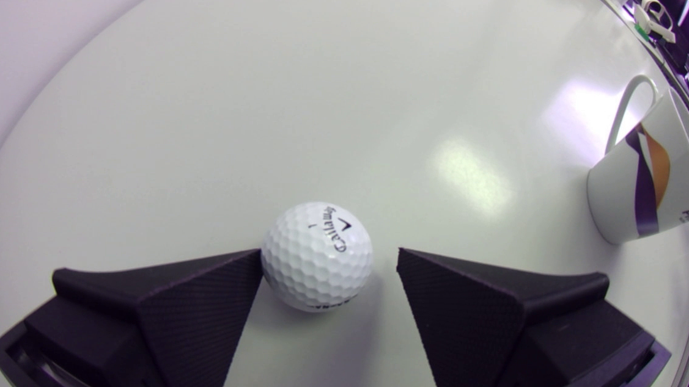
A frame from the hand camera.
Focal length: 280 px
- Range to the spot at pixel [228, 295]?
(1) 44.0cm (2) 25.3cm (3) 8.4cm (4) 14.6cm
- (3) 8.4cm
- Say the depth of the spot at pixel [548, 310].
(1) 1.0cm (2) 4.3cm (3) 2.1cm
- (2) 4.3cm
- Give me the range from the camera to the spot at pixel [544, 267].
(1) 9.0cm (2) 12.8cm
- (2) 12.8cm
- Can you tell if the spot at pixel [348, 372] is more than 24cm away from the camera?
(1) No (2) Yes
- (1) No
